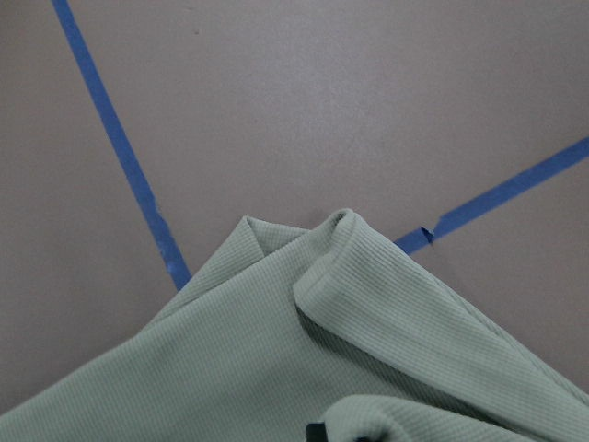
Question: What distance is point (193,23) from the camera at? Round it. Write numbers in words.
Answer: Twenty-eight centimetres.

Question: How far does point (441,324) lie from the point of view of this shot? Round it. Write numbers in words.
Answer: Twenty-one centimetres.

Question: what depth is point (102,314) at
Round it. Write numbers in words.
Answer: Twenty-three centimetres.

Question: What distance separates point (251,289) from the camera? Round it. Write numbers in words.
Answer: Twenty-two centimetres.

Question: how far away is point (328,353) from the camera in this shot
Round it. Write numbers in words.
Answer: Twenty-one centimetres.

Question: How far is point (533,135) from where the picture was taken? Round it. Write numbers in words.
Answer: Twenty-four centimetres.

